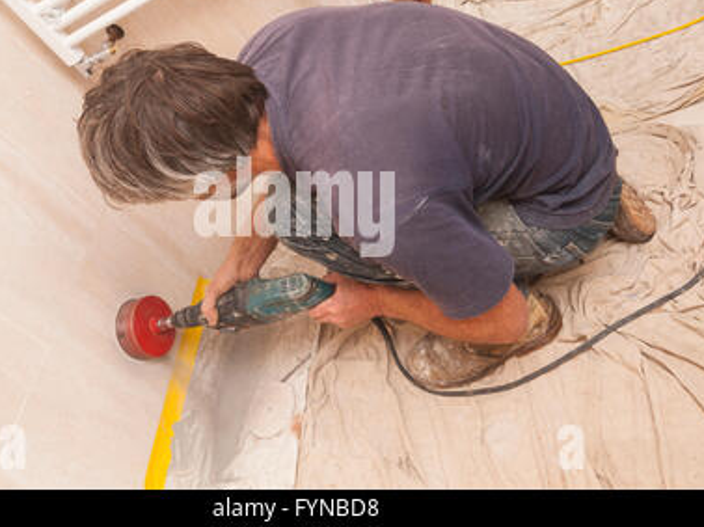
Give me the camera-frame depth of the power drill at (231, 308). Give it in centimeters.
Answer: 141.5 cm.
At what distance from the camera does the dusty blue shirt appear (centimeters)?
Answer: 96.8 cm.
